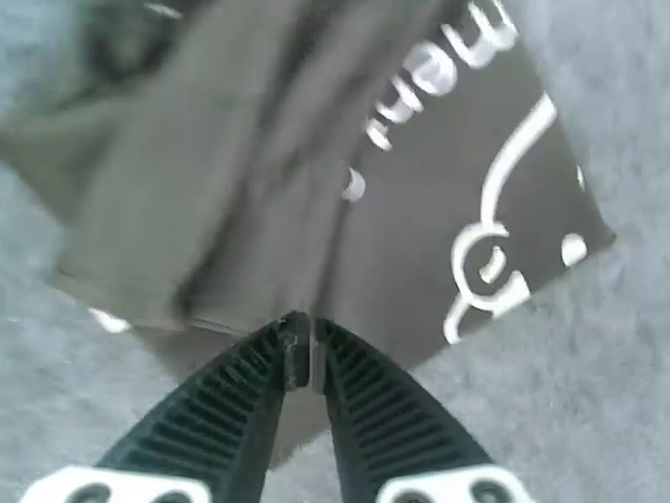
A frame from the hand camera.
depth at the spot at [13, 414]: 21 centimeters
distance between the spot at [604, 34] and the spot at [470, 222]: 8 centimeters
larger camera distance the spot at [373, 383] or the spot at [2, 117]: The spot at [2, 117]
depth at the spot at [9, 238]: 18 centimeters
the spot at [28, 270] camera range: 18 centimeters
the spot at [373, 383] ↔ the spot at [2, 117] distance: 15 centimeters
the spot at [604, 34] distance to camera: 16 centimeters
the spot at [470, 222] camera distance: 18 centimeters
